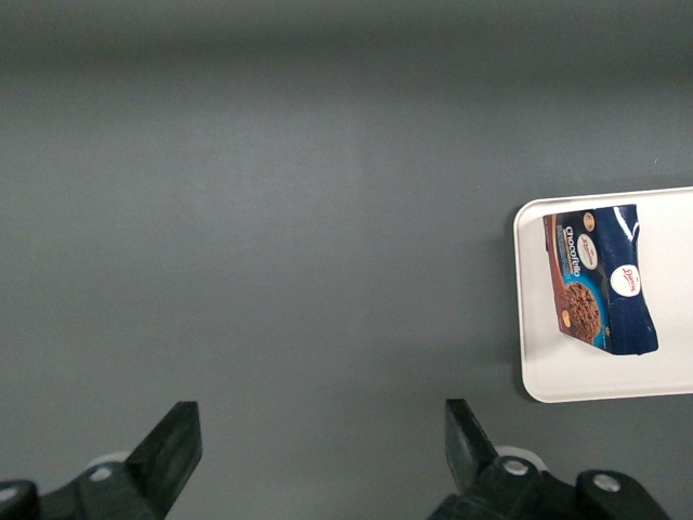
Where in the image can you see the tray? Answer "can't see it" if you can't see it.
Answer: (532,368)
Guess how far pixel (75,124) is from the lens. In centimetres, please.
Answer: 48.1 cm
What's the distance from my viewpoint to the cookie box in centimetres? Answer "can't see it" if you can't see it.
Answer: 35.5 cm
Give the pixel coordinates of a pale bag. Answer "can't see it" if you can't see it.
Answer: can't see it
